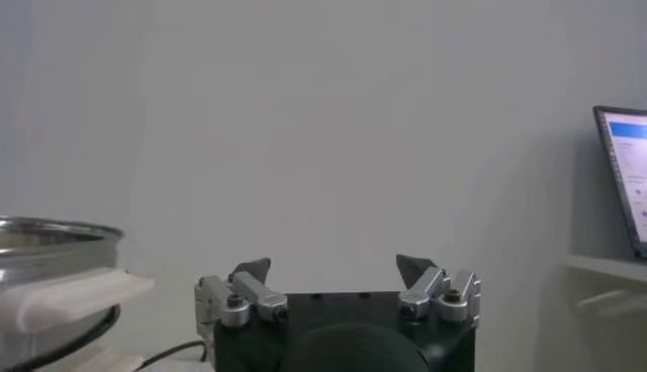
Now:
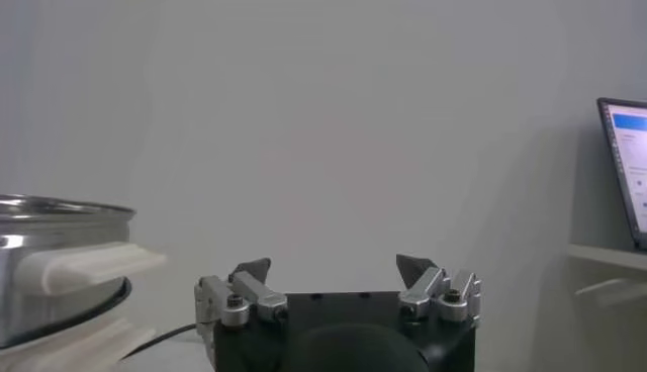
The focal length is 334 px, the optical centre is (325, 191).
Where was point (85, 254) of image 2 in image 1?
[66, 286]
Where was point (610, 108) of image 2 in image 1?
[606, 116]
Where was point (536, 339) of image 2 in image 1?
[536, 350]
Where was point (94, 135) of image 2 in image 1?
[86, 150]
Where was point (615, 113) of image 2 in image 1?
[612, 121]
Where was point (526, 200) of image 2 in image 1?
[524, 210]
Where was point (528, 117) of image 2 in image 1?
[524, 126]
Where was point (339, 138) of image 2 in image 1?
[334, 150]
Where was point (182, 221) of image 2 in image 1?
[176, 236]
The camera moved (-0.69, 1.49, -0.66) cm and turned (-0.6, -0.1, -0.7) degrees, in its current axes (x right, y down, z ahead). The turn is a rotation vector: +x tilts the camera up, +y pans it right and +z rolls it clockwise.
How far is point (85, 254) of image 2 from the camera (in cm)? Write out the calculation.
In image 1: (66, 286)
Lens distortion: small
With the camera's turn undone = (66, 286) rotated by (0.6, 0.1, 0.7) degrees = (67, 279)
Parallax in y = 279 - 254 = 25 px
Pixels from centre = 279 - 191 = 88 px
Depth = (focal length * move down - pixels from centre * move ahead) / parallax = (334 * 1.49 - 88 * (-0.66)) / 25 = (497.66 - (-58.08)) / 25 = 555.74 / 25 = 22.2 cm
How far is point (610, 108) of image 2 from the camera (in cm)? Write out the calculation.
In image 1: (606, 116)
Lens distortion: small
With the camera's turn undone = (606, 116) rotated by (0.6, 0.1, 0.7) degrees = (609, 116)
Parallax in y = 116 - 108 = 8 px, too small to triangulate
Estimated depth: about 55.6 cm
